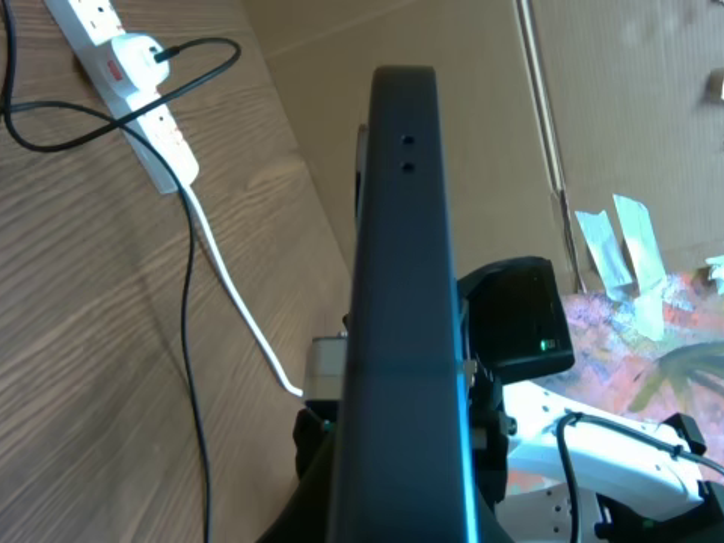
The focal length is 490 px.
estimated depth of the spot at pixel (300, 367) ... 73.1 centimetres
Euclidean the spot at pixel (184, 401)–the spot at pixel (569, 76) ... 75.6 centimetres
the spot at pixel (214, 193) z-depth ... 62.4 centimetres
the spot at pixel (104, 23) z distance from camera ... 46.6 centimetres
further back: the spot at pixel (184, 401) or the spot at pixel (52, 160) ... The spot at pixel (184, 401)
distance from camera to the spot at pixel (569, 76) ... 80.0 centimetres
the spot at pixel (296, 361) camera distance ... 72.0 centimetres
